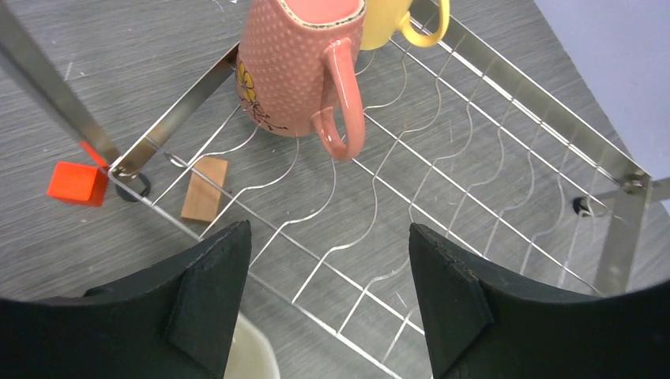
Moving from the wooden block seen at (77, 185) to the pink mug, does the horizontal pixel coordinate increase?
yes
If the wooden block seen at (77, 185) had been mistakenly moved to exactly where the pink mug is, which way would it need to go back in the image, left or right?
left
